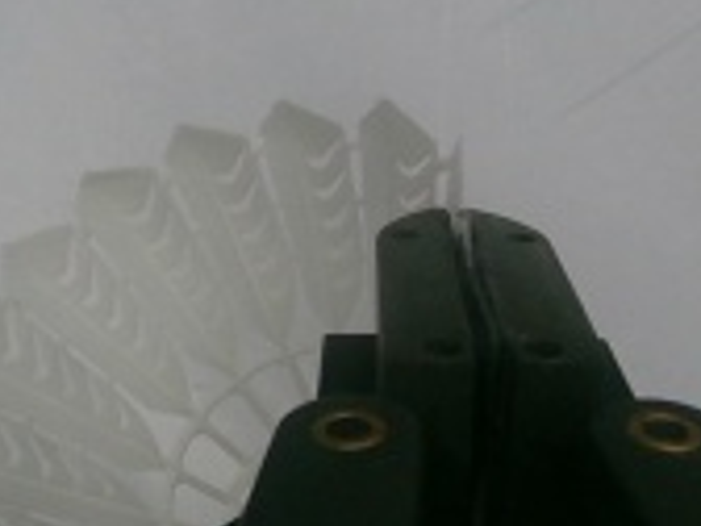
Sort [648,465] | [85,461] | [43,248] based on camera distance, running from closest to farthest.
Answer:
[648,465], [85,461], [43,248]

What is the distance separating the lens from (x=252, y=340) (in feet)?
0.620

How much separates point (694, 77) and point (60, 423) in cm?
17.5

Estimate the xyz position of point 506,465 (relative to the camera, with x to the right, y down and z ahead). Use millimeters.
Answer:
(14, 18, 80)

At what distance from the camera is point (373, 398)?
8.0 cm

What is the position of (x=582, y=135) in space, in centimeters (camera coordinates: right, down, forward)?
(5.8, -3.1, 22.3)

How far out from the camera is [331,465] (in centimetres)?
7.1

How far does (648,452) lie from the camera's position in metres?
0.071

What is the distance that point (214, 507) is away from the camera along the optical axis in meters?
0.180

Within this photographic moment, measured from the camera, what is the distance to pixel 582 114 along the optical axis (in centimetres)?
22.5

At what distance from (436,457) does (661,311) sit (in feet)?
0.462

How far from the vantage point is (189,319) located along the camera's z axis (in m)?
0.188

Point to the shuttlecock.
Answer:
(143,311)

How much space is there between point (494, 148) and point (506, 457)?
149mm

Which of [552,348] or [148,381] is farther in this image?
[148,381]

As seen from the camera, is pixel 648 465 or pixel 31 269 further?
pixel 31 269

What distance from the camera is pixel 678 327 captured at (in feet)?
0.674
